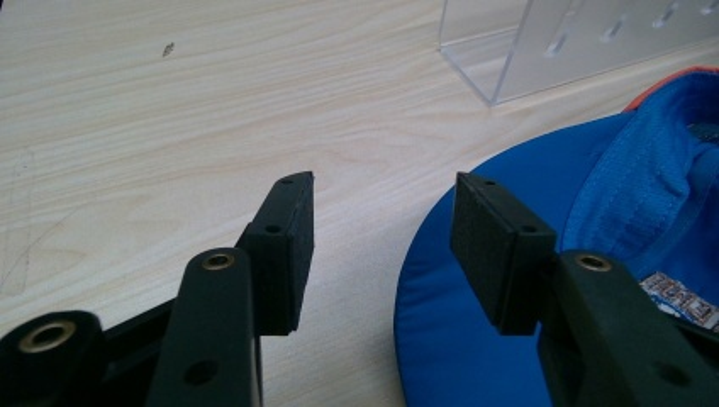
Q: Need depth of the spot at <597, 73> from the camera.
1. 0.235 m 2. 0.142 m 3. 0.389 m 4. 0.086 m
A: 1
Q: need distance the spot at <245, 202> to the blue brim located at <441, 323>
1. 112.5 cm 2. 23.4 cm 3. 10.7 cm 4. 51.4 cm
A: 3
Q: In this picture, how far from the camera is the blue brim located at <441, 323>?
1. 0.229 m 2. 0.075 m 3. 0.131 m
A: 3
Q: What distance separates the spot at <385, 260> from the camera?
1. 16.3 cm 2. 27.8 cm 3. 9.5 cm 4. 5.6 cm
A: 1
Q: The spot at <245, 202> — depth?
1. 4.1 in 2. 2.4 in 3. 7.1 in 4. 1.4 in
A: 3
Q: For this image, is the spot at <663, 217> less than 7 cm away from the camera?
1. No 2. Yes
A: 1
